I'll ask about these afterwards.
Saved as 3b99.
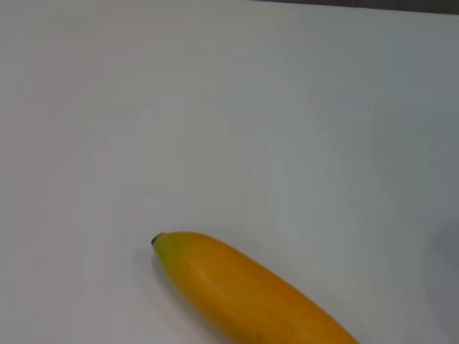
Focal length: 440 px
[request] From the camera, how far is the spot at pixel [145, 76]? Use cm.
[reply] 36.2
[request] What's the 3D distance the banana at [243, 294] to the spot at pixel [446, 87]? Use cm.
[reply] 29.2
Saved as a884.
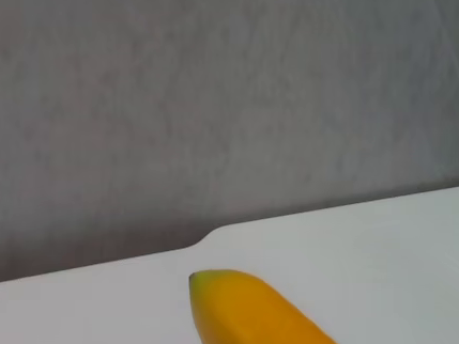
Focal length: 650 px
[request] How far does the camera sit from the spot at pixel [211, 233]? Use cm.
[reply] 63.7
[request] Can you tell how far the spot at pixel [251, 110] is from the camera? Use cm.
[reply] 60.7
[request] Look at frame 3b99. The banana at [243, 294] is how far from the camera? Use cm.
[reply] 20.4
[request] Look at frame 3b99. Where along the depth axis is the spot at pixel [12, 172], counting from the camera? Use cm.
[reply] 28.5
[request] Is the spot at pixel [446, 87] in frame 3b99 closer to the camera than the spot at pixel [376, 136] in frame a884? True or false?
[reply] true
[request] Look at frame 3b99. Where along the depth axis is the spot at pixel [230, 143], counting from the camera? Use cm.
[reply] 32.3
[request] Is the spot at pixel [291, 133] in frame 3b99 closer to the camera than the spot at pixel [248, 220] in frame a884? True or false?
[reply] true
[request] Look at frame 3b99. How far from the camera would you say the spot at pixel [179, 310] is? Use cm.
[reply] 23.2
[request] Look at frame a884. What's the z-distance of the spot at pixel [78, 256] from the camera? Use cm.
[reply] 61.0
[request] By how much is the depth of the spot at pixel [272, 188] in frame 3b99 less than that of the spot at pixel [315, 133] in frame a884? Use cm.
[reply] 35.7
